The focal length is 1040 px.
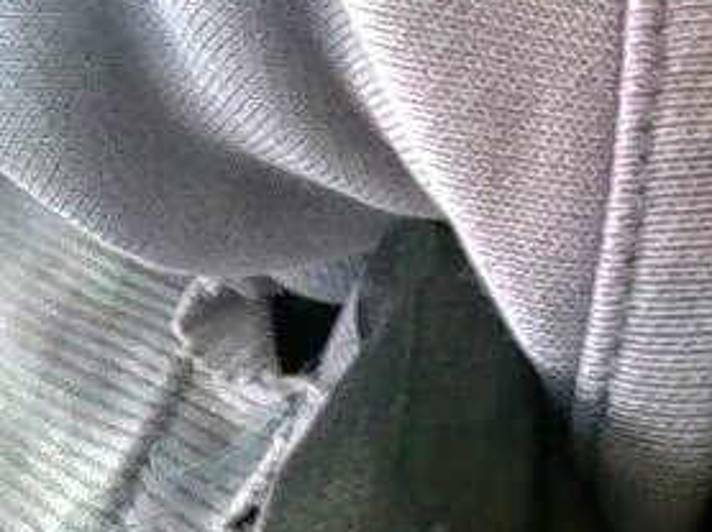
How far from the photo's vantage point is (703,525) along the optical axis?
0.068m

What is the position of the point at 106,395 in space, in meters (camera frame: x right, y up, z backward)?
(-0.026, -0.014, -0.120)

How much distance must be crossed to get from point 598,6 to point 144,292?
71 millimetres

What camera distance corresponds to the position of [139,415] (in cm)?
11.7

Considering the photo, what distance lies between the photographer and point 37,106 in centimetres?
8.2

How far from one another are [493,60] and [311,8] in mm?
15

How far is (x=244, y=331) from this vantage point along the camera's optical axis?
110 millimetres

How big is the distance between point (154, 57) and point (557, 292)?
36 millimetres

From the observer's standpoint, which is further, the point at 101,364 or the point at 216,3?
the point at 101,364

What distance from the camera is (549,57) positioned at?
0.063 metres

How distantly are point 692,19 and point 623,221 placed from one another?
13 mm

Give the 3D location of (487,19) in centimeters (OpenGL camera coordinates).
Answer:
(0.8, 1.6, -6.4)

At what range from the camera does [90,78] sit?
8.1 centimetres

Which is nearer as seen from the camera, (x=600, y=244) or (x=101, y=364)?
(x=600, y=244)

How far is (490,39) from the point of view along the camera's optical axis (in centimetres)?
6.4

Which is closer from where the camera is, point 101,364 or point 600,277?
point 600,277

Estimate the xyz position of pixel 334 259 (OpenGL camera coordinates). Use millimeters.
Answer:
(-2, 1, -94)

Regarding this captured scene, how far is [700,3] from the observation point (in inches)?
2.34

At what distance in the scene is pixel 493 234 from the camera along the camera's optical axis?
0.213 feet

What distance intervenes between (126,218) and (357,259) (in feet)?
0.064
